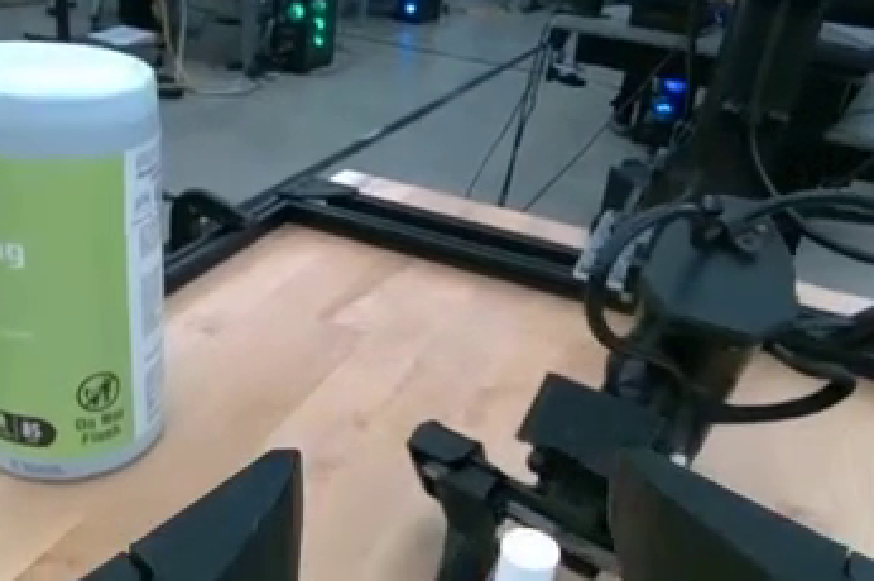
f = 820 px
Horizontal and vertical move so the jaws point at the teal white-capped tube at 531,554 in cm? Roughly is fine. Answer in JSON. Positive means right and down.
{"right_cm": 5, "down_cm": 13}
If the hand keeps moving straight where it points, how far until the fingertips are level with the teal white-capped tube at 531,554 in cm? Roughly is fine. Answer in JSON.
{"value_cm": 17}
